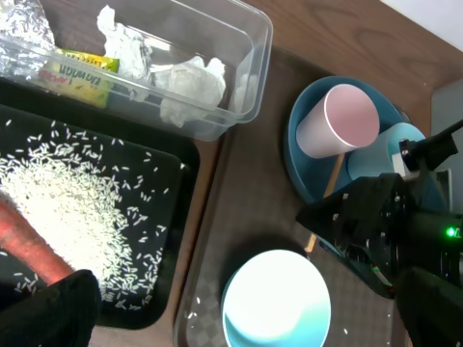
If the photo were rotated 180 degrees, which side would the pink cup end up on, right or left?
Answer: Left
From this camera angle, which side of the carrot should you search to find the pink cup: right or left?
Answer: Right
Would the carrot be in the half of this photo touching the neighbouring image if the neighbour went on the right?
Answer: No
